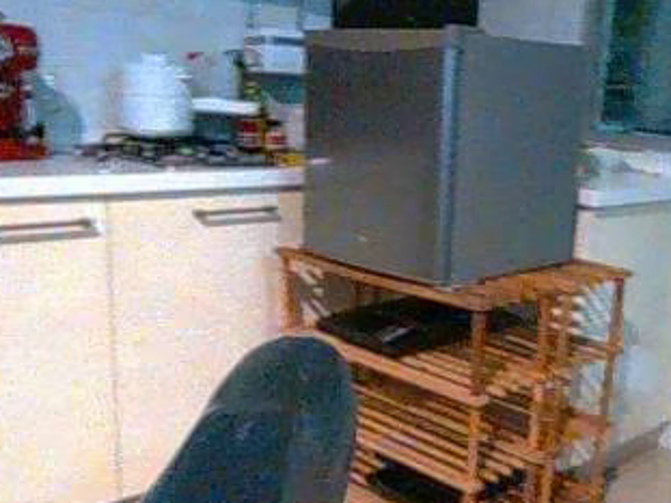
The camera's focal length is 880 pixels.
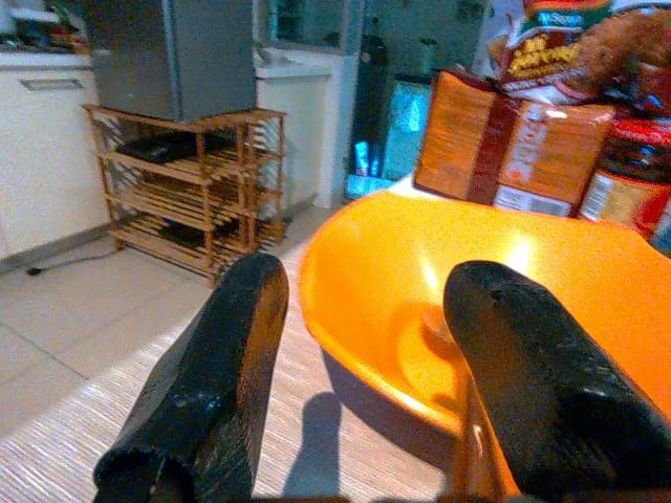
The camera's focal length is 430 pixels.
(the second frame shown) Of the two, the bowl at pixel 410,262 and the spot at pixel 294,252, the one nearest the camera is the bowl at pixel 410,262.
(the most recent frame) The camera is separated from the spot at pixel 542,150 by 0.4 metres.
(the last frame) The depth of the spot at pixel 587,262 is 0.2 metres.
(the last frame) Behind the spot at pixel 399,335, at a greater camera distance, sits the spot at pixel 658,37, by 0.1 metres.
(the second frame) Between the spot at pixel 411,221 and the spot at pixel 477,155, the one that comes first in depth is the spot at pixel 411,221.
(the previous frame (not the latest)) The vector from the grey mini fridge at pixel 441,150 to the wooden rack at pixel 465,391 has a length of 0.4 metres.
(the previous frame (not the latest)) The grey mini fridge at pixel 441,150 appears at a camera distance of 1.3 metres.
